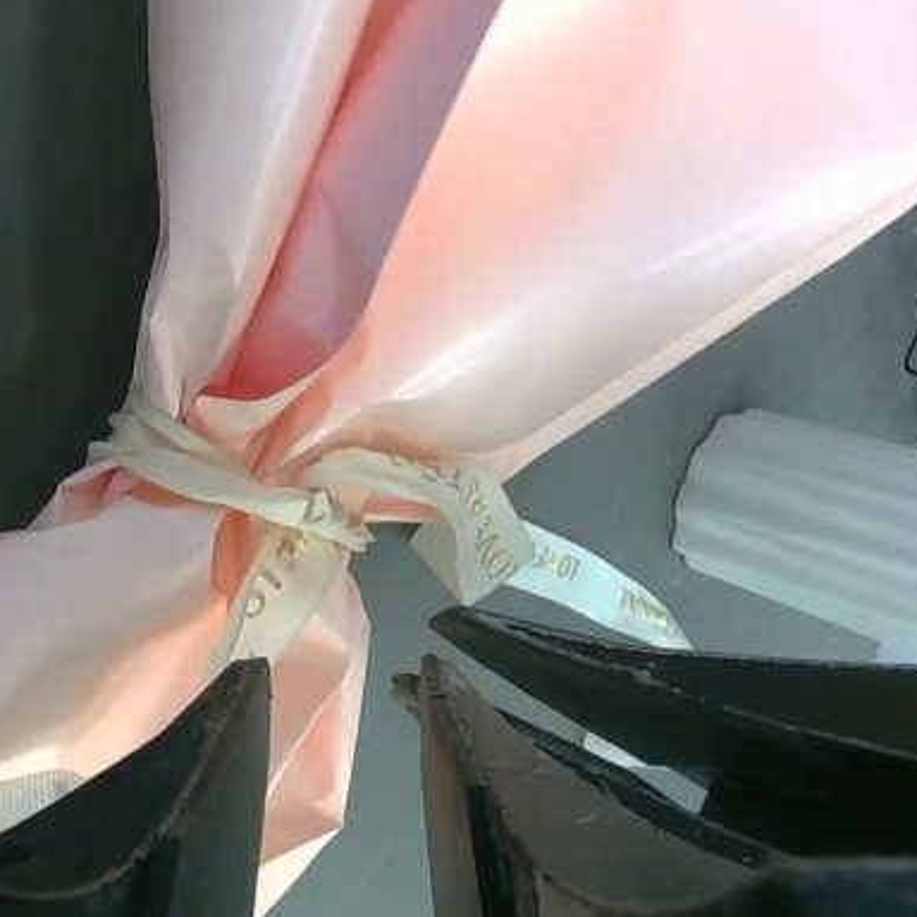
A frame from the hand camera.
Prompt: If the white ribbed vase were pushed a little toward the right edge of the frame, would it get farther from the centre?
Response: yes

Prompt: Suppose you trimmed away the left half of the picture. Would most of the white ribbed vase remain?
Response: yes

